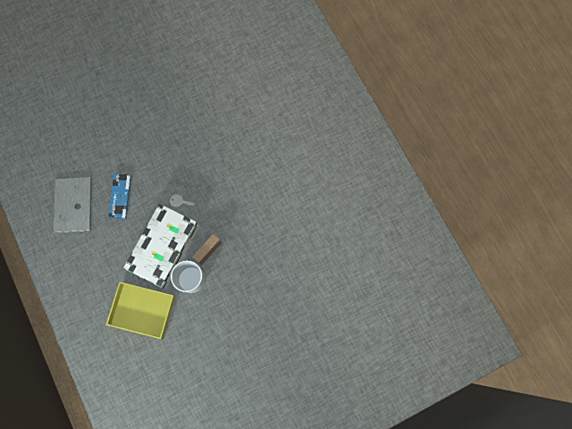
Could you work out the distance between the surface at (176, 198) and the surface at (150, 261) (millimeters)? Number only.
147
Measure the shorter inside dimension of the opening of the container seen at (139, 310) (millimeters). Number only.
80
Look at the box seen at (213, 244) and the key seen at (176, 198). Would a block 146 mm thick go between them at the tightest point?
No.
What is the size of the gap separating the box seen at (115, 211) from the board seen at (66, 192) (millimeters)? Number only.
39
